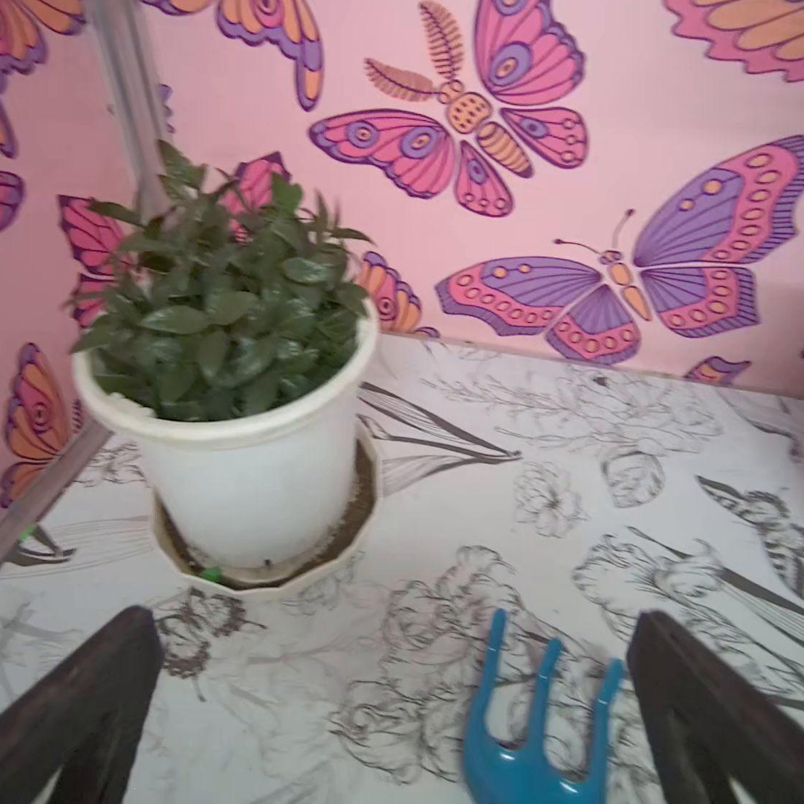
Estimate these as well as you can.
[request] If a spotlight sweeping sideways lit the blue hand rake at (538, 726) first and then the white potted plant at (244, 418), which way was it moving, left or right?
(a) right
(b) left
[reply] b
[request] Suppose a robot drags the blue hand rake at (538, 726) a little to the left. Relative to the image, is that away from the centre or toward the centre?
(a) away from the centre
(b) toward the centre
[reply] b
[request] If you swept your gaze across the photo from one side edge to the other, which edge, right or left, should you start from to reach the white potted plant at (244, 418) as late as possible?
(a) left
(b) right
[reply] b
